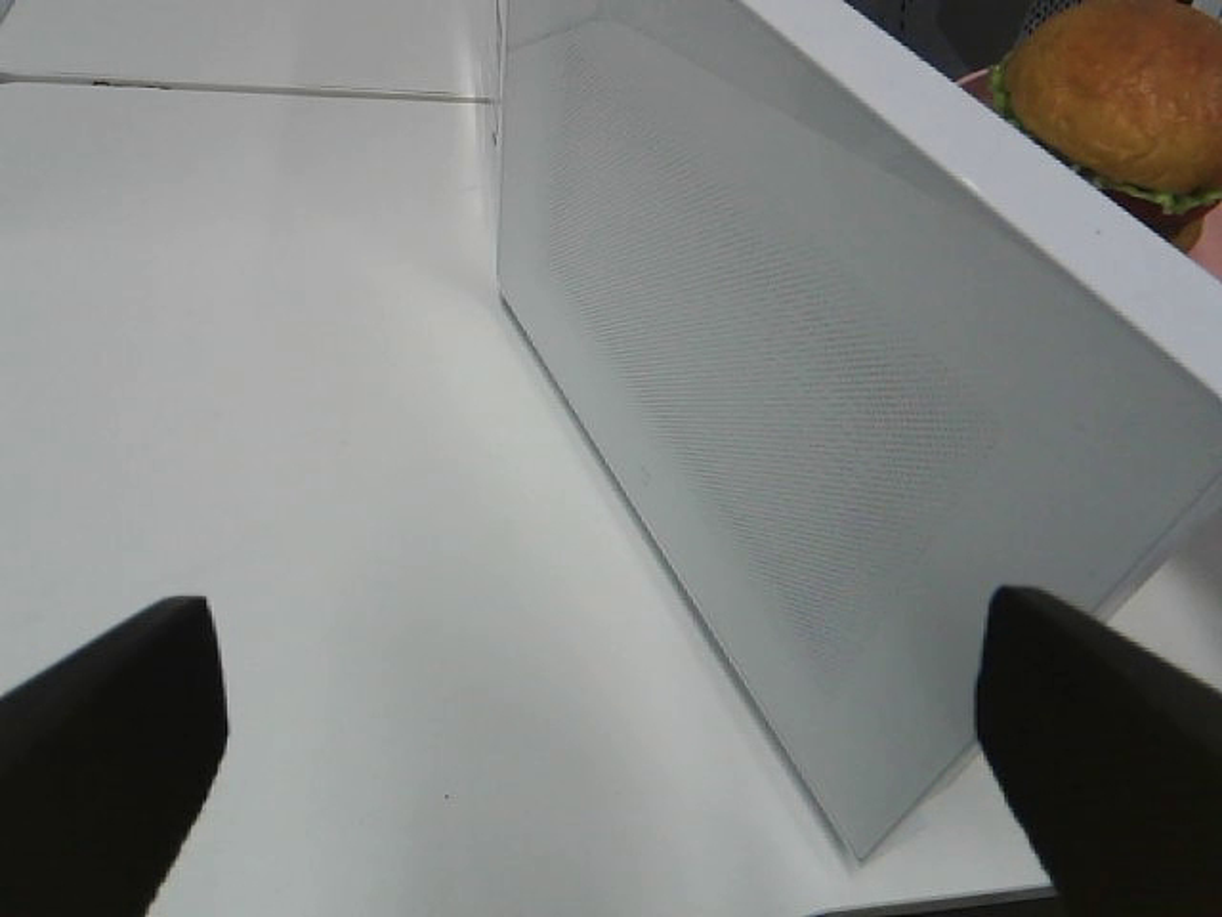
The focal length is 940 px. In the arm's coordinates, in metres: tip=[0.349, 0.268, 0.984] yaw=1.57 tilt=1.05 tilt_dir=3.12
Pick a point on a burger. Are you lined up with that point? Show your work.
Burger: at (1138, 58)
Where the gripper would land if it went straight down: below the image
Error right in the image ≈ 0.232 m
Error up in the image ≈ 0.320 m
Image right, in the arm's axes = (cos(yaw), sin(yaw)) = (cos(1.57), sin(1.57)) = (0.001, 1.000)
Image up, in the arm's axes = (-sin(yaw), cos(yaw)) = (-1.000, 0.001)
Move = error right × image right + error up × image up = 0.232 × (0.001, 1.000) + 0.320 × (-1.000, 0.001) = (-0.320, 0.232) m
Target = tip + move = (0.349, 0.268) + (-0.320, 0.232) = (0.029, 0.500) m
Distance to move = √((-0.320)² + 0.232²) = 0.395 m
Lined up (within 0.02 m)? 0.395 ≥ 0.02, so no
